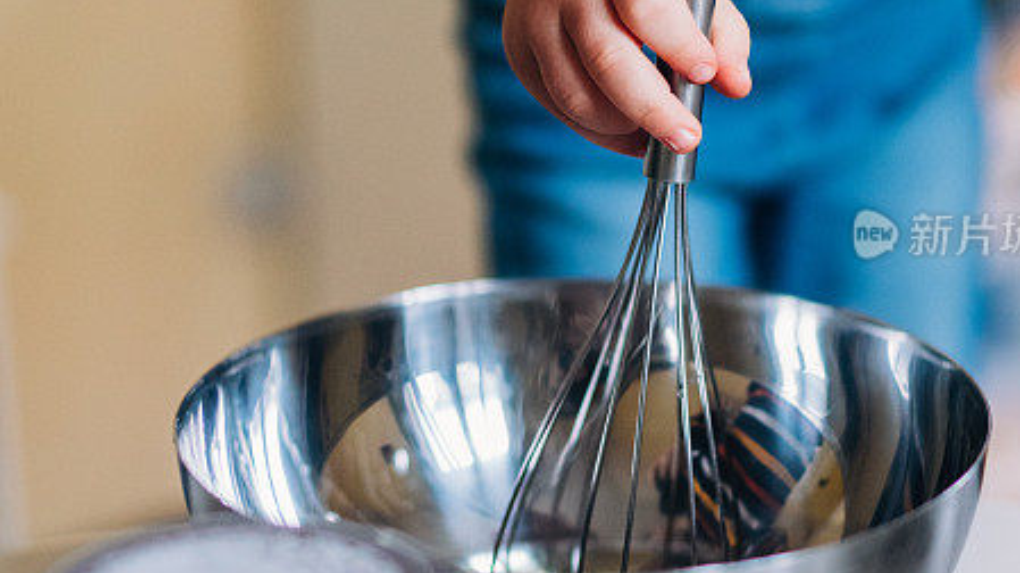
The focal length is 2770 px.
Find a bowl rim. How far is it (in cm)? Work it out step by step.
Position in the image: (603, 285)
Endpoints: (207, 374), (984, 455)
Span in pixels = sqrt((984 - 207)^2 + (455 - 374)^2) = 781 px
Physical span ≈ 21.1 cm
Distance from the camera = focal length * physical span / span in pixels = 2770 * 21.1 / 781 = 74.8 cm
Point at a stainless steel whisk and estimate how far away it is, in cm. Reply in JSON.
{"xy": [657, 208], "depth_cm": 72.7}
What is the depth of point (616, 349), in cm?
76.4
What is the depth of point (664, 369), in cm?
76.7
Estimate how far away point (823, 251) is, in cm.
97.0
